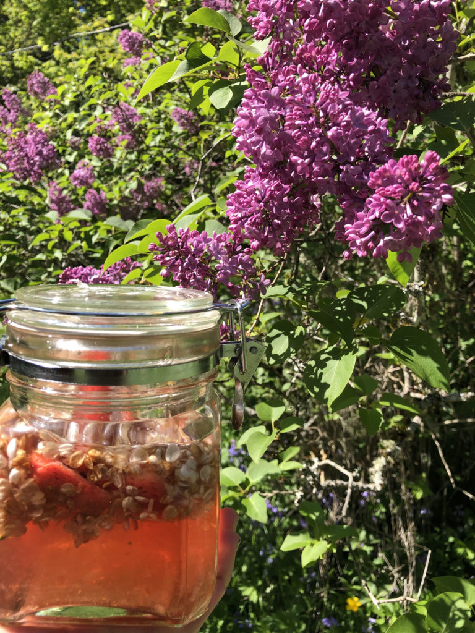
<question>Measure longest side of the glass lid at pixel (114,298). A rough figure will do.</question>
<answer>Measured along its longest side, the glass lid at pixel (114,298) is about 96 millimetres.</answer>
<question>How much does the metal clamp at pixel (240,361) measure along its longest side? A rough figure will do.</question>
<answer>At full length, the metal clamp at pixel (240,361) measures close to 63 millimetres.</answer>
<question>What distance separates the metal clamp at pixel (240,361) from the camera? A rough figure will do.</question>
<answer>Along the camera's viewing axis, the metal clamp at pixel (240,361) is 428 millimetres out.</answer>
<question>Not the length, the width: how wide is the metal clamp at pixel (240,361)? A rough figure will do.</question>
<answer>A grasp on the metal clamp at pixel (240,361) requires a jaw opening of about 19 millimetres.</answer>
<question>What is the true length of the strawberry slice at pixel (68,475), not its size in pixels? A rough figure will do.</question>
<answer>The actual length of the strawberry slice at pixel (68,475) is close to 39 millimetres.</answer>
